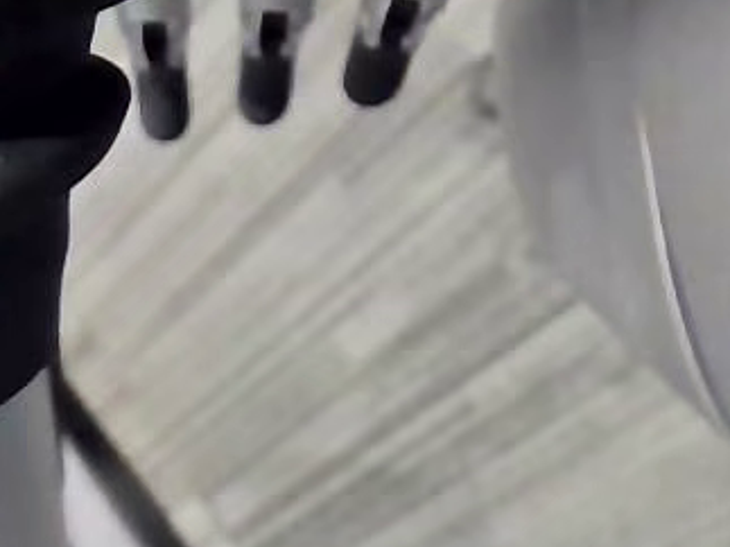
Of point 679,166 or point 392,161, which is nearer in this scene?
point 679,166

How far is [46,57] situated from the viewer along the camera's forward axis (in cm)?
4.2

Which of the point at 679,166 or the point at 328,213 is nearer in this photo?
the point at 679,166

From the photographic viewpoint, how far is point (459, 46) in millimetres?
566

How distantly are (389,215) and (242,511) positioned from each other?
0.339 metres

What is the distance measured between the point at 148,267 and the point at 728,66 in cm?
60.7

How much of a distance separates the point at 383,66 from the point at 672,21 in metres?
0.072

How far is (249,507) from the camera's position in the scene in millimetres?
701

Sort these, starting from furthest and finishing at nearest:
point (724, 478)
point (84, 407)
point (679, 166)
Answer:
point (84, 407) → point (724, 478) → point (679, 166)

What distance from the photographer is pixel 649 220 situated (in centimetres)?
18.7

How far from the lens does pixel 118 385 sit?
717 mm

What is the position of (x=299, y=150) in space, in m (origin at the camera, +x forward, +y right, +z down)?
(0.615, -0.059, -0.112)

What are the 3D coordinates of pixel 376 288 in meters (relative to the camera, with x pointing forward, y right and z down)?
(0.622, 0.007, 0.012)

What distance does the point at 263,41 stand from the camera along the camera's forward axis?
16.4cm

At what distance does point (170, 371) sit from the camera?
69.7 centimetres

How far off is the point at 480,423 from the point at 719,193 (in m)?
0.482

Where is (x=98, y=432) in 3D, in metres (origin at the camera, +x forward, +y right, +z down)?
(0.728, -0.292, 0.178)

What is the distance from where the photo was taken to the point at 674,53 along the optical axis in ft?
0.535

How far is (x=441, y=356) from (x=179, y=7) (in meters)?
0.507

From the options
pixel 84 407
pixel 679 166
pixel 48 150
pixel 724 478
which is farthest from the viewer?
pixel 84 407

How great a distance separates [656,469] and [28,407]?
0.595m

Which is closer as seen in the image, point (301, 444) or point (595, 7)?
point (595, 7)

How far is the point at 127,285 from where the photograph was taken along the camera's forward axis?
69.2cm
